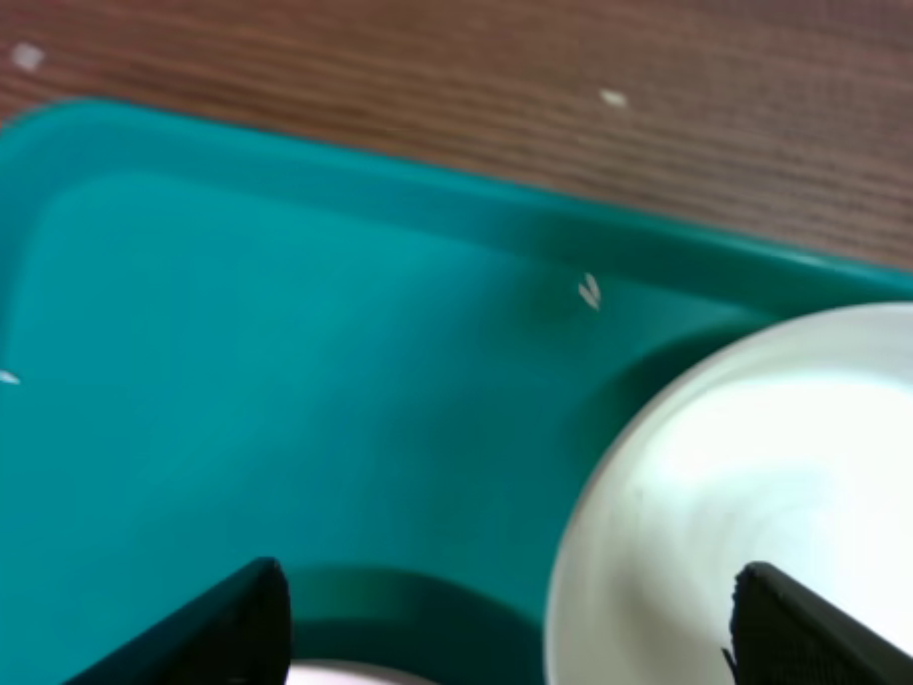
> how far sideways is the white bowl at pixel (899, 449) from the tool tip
3.6 in to the right
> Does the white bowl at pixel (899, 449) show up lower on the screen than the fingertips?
no
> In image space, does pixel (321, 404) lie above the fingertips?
yes
